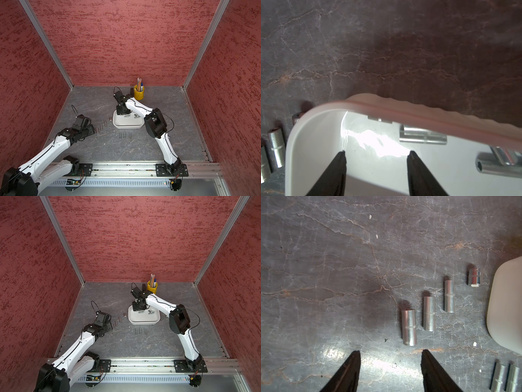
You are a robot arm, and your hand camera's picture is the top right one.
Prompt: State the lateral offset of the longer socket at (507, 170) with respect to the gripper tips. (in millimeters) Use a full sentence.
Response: Seen from the wrist camera, the longer socket at (507, 170) is offset from the fingertips by 124 mm to the right.

